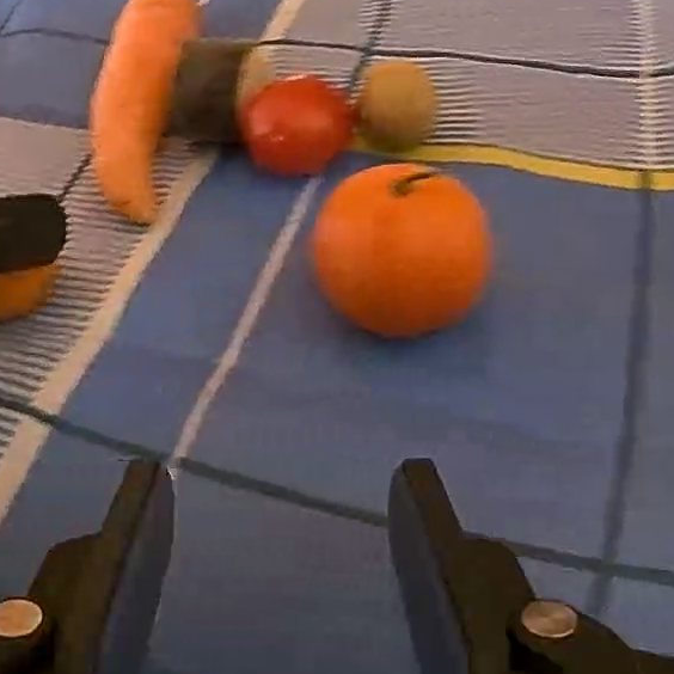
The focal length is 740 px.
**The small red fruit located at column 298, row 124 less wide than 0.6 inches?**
no

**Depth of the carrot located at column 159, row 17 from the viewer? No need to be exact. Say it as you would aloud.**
ten inches

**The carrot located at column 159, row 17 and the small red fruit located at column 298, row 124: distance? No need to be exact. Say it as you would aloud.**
three inches

